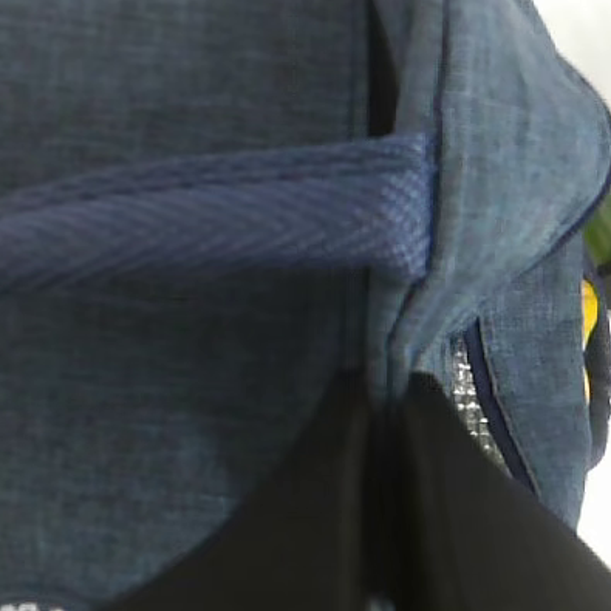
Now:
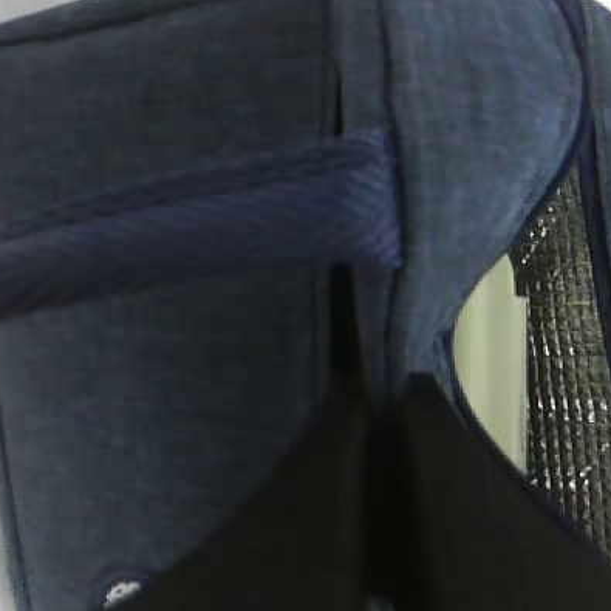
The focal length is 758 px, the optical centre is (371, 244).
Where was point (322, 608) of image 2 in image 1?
on the gripper
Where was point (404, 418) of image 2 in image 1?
on the gripper
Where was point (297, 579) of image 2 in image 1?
on the gripper
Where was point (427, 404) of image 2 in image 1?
on the gripper
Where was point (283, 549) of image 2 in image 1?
on the gripper
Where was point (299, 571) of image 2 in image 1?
on the gripper
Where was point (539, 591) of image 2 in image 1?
on the gripper
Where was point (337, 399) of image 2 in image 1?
on the gripper
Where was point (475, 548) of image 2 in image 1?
on the gripper
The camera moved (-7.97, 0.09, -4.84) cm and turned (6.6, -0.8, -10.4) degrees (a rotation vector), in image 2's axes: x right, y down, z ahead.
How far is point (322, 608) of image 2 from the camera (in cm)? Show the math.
Match in image 1: it moves with the camera, so can't triangulate
Estimated depth ≈ 5.9 cm
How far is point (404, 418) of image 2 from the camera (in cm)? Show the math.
Match in image 1: it moves with the camera, so can't triangulate
Estimated depth ≈ 10.1 cm
